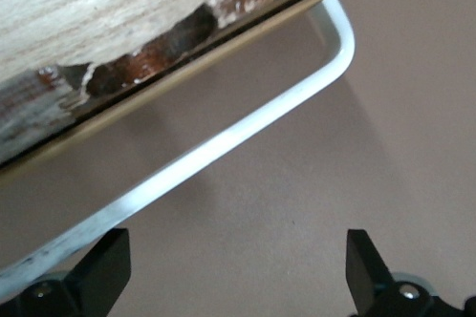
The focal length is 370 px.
**Which horizontal and vertical shift centers the end effector on the handle at <239, 139>?**
0.2 cm to the right, 5.3 cm up.

